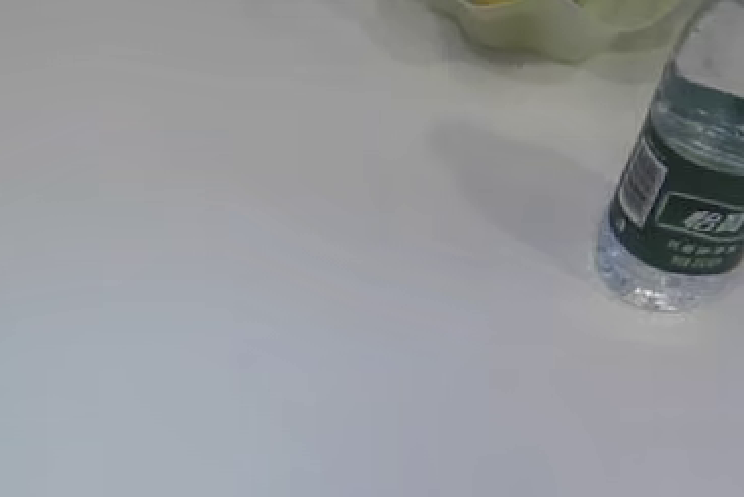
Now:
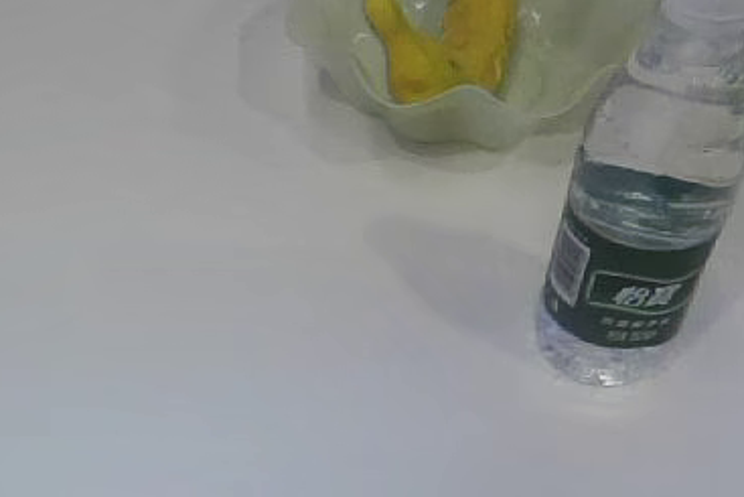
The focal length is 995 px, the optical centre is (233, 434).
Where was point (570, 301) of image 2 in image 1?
[638, 221]
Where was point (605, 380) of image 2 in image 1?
[660, 305]
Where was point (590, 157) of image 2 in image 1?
[681, 73]
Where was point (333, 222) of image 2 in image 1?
[397, 124]
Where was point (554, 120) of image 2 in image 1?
[632, 35]
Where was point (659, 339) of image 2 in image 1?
[722, 267]
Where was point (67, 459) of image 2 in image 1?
[121, 344]
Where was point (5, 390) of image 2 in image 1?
[61, 271]
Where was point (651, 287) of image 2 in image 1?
[724, 212]
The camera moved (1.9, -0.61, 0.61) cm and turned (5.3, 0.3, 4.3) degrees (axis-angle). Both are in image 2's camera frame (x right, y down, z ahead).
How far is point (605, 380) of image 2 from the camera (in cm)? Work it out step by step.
Match in image 1: (660, 305)
Lens distortion: small
With the camera's turn undone = (660, 305) rotated by (-5.3, -0.3, -4.3) degrees = (643, 367)
Parallax in x = 643 − 605 = 38 px
Pixels from centre = 643 − 233 = 410 px
Depth = (focal length × move right − pixels from centre × move ahead) / parallax = (995 × 1.9 − 410 × 0.61) / 38 = (1890.5 − 250.1) / 38 = 1640.4 / 38 = 43.2 cm
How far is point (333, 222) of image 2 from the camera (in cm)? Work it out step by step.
Match in image 1: (397, 124)
Lens distortion: small
With the camera's turn undone = (397, 124) rotated by (-5.3, -0.3, -4.3) degrees = (368, 212)
Parallax in x = 368 − 333 = 35 px
Pixels from centre = 368 − 233 = 135 px
Depth = (focal length × move right − pixels from centre × move ahead) / parallax = (995 × 1.9 − 135 × 0.61) / 35 = (1890.5 − 82.35) / 35 = 1808.15 / 35 = 51.7 cm
